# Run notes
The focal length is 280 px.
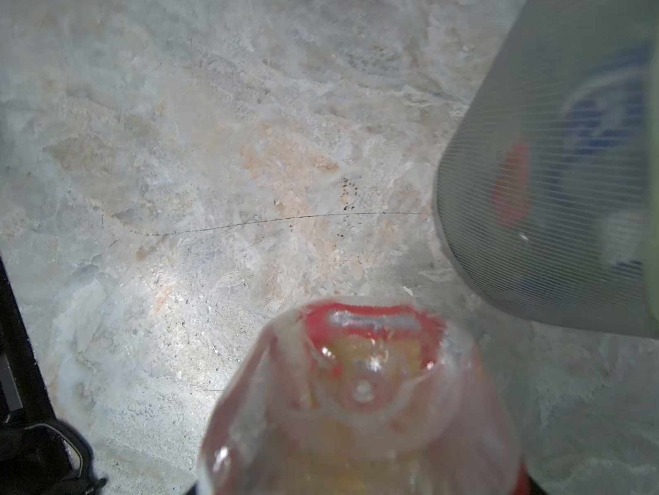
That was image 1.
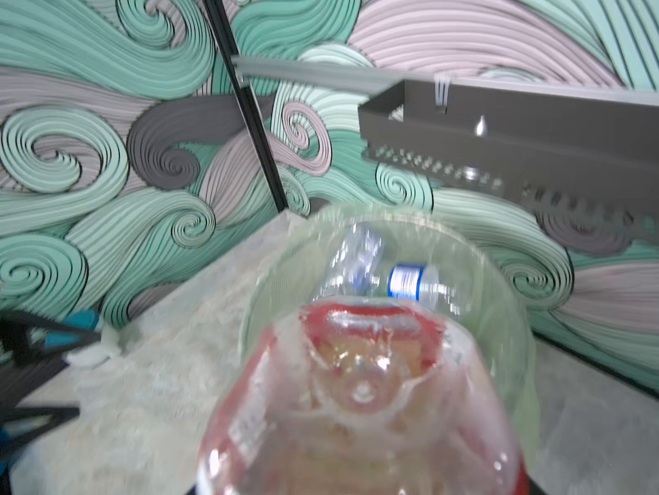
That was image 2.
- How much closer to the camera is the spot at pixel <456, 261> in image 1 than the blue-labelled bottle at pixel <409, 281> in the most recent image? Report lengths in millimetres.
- 64 millimetres
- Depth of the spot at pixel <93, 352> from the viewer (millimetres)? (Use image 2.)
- about 613 millimetres
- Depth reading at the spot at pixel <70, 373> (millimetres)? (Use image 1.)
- about 239 millimetres
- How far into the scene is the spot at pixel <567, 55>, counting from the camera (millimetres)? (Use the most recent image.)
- about 294 millimetres
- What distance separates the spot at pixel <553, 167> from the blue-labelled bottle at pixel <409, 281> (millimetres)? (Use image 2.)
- about 175 millimetres
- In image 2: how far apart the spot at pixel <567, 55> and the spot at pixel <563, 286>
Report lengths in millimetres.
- about 322 millimetres
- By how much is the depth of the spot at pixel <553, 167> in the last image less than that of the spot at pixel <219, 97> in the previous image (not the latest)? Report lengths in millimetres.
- 66 millimetres
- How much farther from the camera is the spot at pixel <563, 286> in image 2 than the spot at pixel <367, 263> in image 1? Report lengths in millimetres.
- 167 millimetres
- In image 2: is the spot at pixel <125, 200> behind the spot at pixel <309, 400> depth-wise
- yes
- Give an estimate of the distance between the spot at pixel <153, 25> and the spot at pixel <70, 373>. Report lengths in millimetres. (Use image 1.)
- about 321 millimetres
